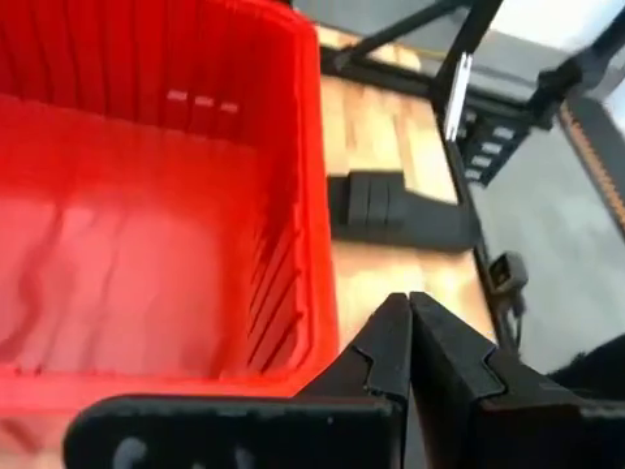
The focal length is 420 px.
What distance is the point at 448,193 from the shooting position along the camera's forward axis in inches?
27.01

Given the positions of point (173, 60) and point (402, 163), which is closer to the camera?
point (173, 60)

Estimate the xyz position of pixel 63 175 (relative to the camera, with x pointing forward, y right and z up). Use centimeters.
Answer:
(50.0, -27.8, 6.6)

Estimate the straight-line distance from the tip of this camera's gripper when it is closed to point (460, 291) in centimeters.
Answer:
49.8

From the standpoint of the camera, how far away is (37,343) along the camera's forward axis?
1.290ft

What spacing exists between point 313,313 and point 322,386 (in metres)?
0.206

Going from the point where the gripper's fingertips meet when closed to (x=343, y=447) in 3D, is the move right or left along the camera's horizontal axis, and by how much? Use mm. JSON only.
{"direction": "left", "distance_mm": 19}

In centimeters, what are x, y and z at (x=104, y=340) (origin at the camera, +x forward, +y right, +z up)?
(40.9, -19.1, -9.9)

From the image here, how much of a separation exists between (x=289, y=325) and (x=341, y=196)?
29.8cm

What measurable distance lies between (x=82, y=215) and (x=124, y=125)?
5.93 inches

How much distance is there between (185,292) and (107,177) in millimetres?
174

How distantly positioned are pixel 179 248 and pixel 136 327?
0.328ft

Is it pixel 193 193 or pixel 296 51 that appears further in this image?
pixel 193 193

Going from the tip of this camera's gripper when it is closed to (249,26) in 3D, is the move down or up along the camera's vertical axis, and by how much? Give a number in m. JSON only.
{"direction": "up", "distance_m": 0.250}

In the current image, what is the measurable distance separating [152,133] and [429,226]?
0.387m

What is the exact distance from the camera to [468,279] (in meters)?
0.584

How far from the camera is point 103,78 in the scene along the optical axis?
0.532 meters

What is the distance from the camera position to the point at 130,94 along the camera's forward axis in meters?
0.548

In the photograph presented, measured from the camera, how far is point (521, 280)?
52.5 cm

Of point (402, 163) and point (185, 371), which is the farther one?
point (402, 163)

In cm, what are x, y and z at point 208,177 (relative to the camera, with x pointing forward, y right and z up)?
(55.6, -13.1, 7.2)

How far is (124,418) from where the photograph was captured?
0.118ft

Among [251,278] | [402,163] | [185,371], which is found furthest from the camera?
[402,163]

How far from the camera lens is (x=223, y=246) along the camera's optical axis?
1.647 feet

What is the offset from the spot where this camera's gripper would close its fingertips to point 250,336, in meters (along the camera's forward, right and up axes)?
(0.315, -0.081, -0.081)

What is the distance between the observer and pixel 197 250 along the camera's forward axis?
49.2cm

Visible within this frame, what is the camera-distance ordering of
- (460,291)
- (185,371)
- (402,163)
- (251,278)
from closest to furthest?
(185,371) → (251,278) → (460,291) → (402,163)
